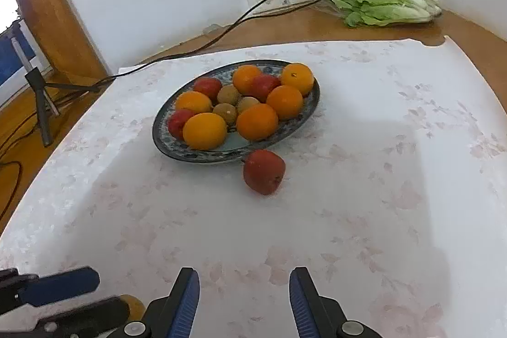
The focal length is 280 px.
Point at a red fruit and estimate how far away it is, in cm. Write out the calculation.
Position in the image: (264, 169)
Edge pixels: (244, 161), (281, 180)
Apparent size = √((281 − 244)² + (180 − 161)²) = 42 px
Actual size ≈ 3.1 cm
Depth = focal length × actual size / apparent size = 280 × 3.1 / 42 = 20.7 cm
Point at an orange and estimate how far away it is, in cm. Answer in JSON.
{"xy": [287, 100], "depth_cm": 23.3}
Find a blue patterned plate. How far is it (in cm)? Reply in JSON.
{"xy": [236, 147], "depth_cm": 24.9}
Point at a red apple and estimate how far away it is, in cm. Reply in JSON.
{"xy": [264, 84], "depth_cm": 26.0}
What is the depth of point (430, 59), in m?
0.271
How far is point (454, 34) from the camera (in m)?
0.326
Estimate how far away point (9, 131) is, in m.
0.486
